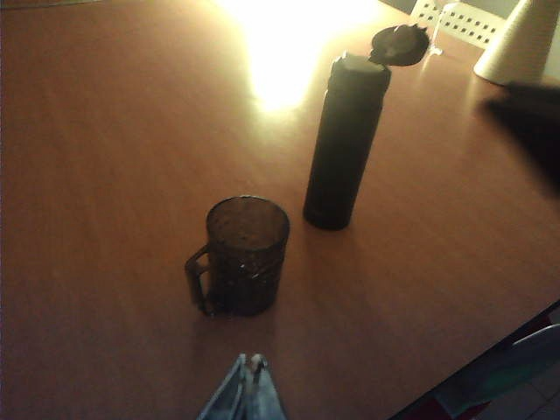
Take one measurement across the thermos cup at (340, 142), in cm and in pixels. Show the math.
True size ~ 24.8 cm
Edges: (307, 218), (393, 26)
Size in the image = sqrt((393 - 307)**2 + (218 - 26)**2) = 210 px
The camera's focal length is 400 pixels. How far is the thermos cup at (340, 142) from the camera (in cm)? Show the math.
Depth = focal length * true size / size in the image = 400 * 24.8 / 210 = 47.2 cm
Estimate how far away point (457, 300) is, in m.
0.45
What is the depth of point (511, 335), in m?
0.43
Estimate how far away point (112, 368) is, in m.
0.35
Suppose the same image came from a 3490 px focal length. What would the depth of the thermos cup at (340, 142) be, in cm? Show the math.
Depth = focal length * true size / size in the image = 3490 * 24.8 / 210 = 412.2 cm
